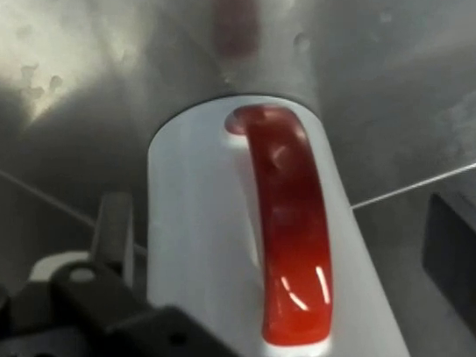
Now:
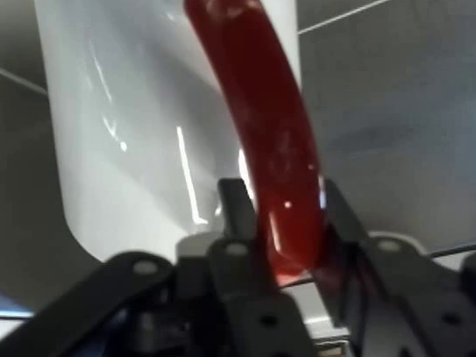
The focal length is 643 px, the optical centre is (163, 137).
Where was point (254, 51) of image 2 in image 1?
moved
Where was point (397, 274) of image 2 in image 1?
on the gripper
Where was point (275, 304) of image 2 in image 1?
on the gripper
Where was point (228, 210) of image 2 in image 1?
on the gripper
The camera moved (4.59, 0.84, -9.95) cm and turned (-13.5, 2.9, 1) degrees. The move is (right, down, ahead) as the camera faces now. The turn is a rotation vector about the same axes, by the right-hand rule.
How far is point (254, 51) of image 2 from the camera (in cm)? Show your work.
Same point in image 1: it moved, so can't triangulate
Depth by eye ≈ 14.3 cm
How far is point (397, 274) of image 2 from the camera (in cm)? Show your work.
Same point in image 1: it moves with the camera, so can't triangulate
Depth by eye ≈ 11.7 cm
